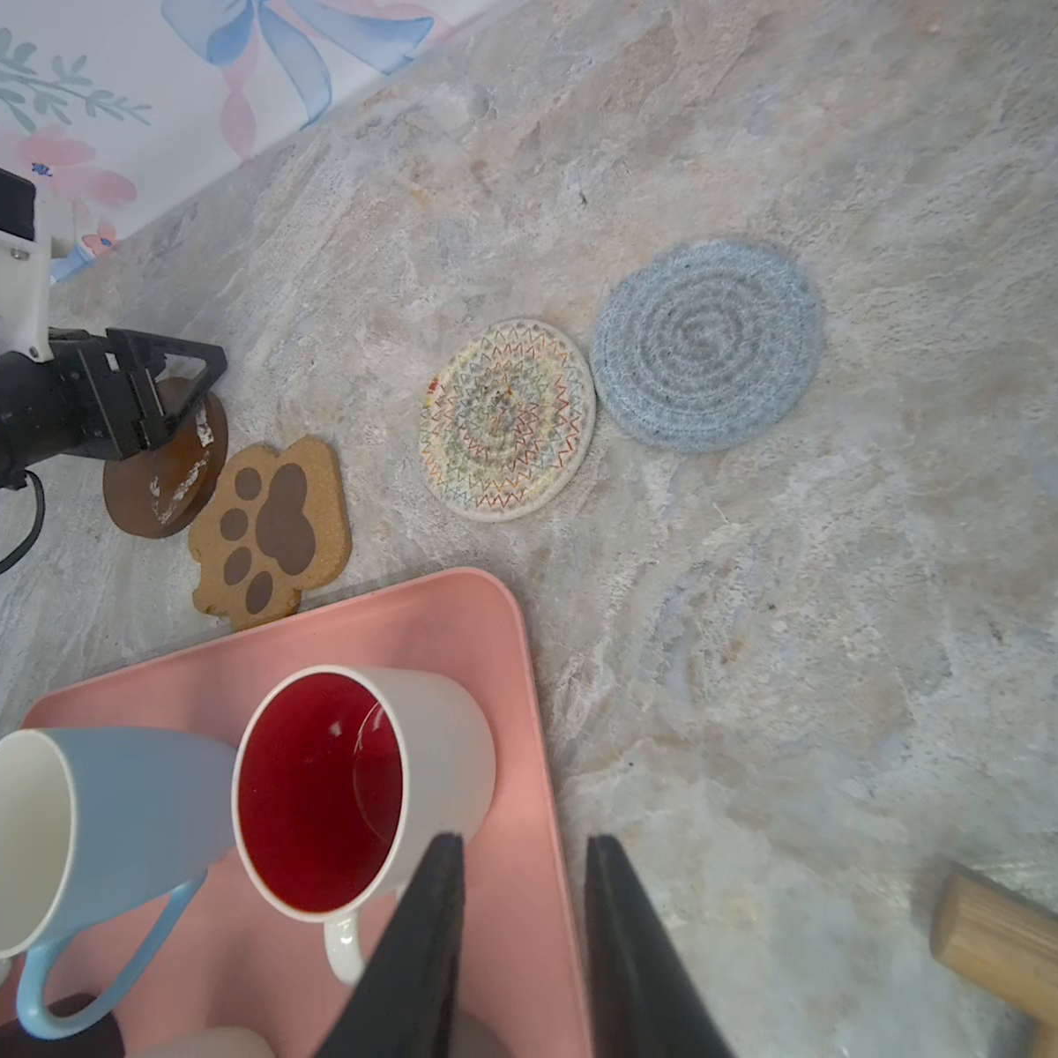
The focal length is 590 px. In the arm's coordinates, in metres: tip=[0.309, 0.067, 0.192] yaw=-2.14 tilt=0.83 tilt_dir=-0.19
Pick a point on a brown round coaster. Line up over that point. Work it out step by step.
Brown round coaster: pixel (137, 501)
Spot straight below the gripper: (690, 775)
Offset right in the picture ~ -0.374 m
Offset up in the picture ~ 0.156 m
Picture right, in the arm's axes = (cos(yaw), sin(yaw)) = (cos(-2.14), sin(-2.14)) = (-0.539, -0.842)
Picture up, in the arm's axes = (-sin(yaw), cos(yaw)) = (0.842, -0.539)
Move = offset right * picture right + offset up * picture up = -0.374 * (-0.539, -0.842) + 0.156 * (0.842, -0.539) = (0.333, 0.231) m
Target = tip + move = (0.309, 0.067) + (0.333, 0.231) = (0.642, 0.298) m
Distance to move = sqrt(0.333**2 + 0.231**2) = 0.405 m
Lined up before moving (within 0.02 m)? 0.405 >= 0.02, so no
